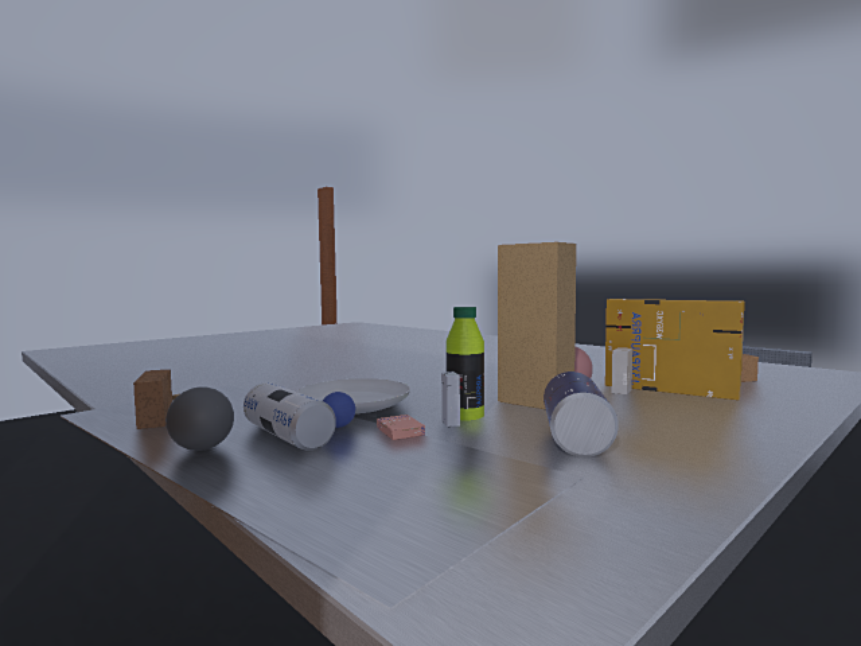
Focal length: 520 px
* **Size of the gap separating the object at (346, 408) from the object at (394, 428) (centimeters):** 2.8 cm
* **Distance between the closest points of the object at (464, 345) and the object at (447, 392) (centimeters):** 0.7 cm
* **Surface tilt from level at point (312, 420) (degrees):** 90 deg
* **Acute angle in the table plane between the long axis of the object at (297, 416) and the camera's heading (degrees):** 40 deg
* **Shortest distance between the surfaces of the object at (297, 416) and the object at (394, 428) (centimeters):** 6.1 cm
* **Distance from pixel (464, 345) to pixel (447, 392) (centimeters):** 6.5 cm
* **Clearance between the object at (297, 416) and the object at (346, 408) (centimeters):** 1.5 cm
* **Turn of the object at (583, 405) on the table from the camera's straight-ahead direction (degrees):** 9 deg
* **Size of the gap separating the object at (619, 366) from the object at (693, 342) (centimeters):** 1.4 cm
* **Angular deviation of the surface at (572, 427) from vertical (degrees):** 0 deg
